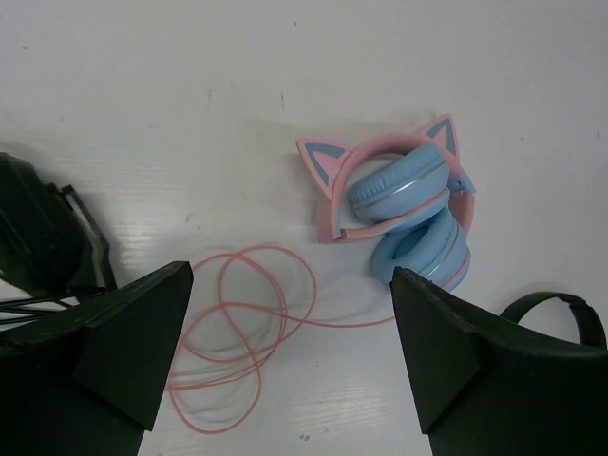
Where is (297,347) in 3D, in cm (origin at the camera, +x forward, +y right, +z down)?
(32.5, -0.5, 10.1)

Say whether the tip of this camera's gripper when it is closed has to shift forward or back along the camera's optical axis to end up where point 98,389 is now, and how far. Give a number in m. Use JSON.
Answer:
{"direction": "back", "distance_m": 0.064}

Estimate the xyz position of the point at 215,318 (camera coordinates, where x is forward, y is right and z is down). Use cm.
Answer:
(30.1, -7.2, 7.1)

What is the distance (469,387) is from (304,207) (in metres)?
0.264

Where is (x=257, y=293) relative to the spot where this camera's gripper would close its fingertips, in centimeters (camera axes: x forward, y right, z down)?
(16.6, -3.3, 3.5)

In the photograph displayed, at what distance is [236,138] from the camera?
31.7 centimetres

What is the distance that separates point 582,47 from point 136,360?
25.00 inches

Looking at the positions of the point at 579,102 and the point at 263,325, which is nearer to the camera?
the point at 263,325

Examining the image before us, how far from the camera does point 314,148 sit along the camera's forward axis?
0.286 metres

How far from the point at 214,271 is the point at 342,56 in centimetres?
23.7

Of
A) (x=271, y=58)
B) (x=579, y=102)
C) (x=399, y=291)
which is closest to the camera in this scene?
(x=399, y=291)

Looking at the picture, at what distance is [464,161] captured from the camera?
0.405 m

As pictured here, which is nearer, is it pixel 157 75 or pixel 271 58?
pixel 157 75

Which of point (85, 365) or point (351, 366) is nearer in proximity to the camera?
point (85, 365)

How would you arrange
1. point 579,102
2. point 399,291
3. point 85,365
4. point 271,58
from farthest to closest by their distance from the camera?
point 579,102, point 271,58, point 399,291, point 85,365

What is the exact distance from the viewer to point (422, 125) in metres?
0.390

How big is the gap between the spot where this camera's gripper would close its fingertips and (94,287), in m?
0.159

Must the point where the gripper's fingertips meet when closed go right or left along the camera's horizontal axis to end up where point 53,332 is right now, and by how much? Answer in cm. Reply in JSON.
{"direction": "left", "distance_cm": 4.8}

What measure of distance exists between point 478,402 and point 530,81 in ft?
1.627

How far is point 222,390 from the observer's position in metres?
0.300

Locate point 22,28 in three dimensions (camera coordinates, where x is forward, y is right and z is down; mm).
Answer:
(267, -203, -146)

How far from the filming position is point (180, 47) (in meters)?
0.306

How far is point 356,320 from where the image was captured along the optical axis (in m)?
0.347

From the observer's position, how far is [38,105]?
0.877ft

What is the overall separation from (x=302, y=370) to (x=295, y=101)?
9.48 inches

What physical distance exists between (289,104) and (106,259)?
0.200 meters

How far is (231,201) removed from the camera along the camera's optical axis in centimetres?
31.2
